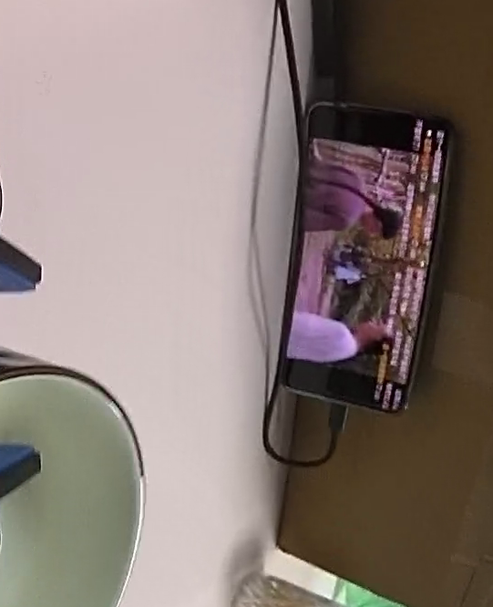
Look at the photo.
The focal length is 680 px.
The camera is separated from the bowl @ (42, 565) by 17.0 cm.
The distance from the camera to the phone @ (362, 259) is 35.3 cm.
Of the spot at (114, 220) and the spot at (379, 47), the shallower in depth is the spot at (114, 220).
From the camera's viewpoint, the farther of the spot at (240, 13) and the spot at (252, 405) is the spot at (252, 405).
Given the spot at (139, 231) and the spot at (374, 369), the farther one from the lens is the spot at (374, 369).
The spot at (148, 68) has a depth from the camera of 22.2 cm.
